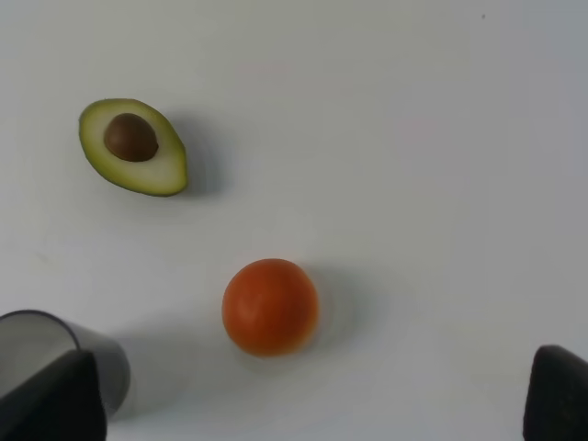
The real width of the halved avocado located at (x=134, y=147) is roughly 7.3 cm.
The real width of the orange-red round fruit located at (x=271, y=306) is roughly 6.5 cm.
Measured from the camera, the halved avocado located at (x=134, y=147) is 41.0 cm away.
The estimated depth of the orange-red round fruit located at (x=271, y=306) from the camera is 36.0 cm.
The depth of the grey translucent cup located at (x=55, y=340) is 33.7 cm.
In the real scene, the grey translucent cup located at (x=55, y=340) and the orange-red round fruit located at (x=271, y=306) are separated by 13.1 cm, point to point.
